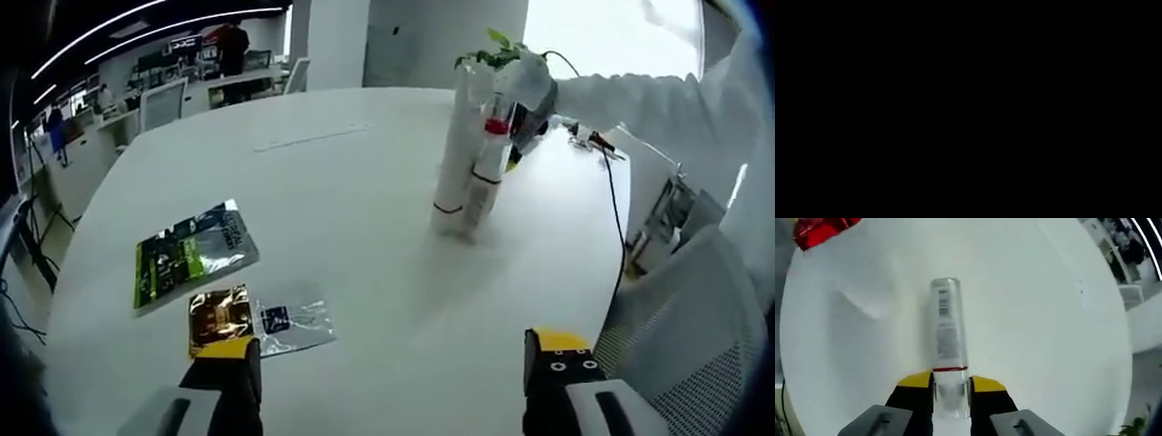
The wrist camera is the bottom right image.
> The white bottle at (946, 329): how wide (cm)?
2.7
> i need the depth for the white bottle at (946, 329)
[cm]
11.0
